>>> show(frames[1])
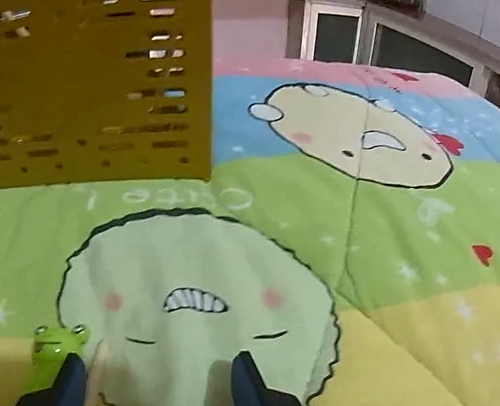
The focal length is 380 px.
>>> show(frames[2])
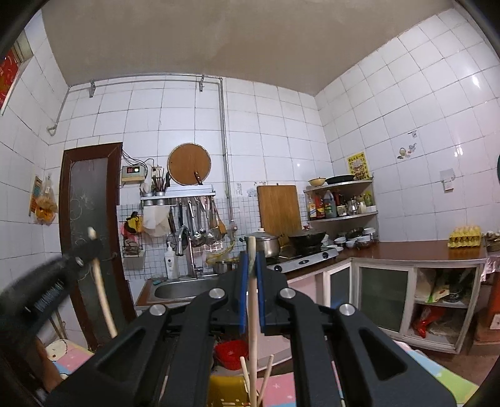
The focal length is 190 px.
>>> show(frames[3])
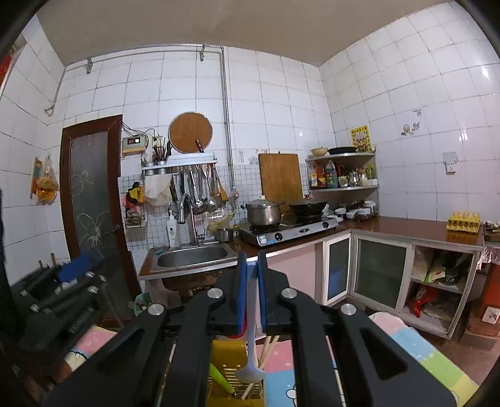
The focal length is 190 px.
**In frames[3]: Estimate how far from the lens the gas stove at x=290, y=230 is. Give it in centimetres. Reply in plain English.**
From where the picture was taken, the gas stove at x=290, y=230 is about 127 centimeters away.

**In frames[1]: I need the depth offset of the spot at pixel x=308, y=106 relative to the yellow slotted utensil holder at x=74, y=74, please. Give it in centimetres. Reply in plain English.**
Seen from the camera, the spot at pixel x=308, y=106 lies further off than the yellow slotted utensil holder at x=74, y=74 by about 12 centimeters.

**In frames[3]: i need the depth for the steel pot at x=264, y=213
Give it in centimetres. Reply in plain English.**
The estimated depth of the steel pot at x=264, y=213 from the camera is 131 centimeters.

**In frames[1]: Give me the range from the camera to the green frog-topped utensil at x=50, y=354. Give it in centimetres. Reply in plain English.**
The green frog-topped utensil at x=50, y=354 has a depth from the camera of 11 centimeters.

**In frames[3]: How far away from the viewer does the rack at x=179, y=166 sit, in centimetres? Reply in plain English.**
From where the picture was taken, the rack at x=179, y=166 is about 139 centimeters away.

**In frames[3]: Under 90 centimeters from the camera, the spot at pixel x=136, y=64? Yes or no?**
No

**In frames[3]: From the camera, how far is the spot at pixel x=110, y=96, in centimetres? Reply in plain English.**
Relative to the camera, the spot at pixel x=110, y=96 sits at a depth of 116 centimeters.

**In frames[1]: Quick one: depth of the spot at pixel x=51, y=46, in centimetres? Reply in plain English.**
Along the camera's viewing axis, the spot at pixel x=51, y=46 is 16 centimeters out.

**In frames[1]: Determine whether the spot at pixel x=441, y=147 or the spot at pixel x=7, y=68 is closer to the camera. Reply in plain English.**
Between the spot at pixel x=7, y=68 and the spot at pixel x=441, y=147, the nearer to the camera turns out to be the spot at pixel x=7, y=68.

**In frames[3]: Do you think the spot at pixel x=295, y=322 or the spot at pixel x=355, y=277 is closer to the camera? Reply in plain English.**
For the spot at pixel x=295, y=322 versus the spot at pixel x=355, y=277, closer to the camera is the spot at pixel x=295, y=322.

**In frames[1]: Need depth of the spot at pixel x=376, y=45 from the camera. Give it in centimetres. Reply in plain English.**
Measured from the camera, the spot at pixel x=376, y=45 is 141 centimeters away.

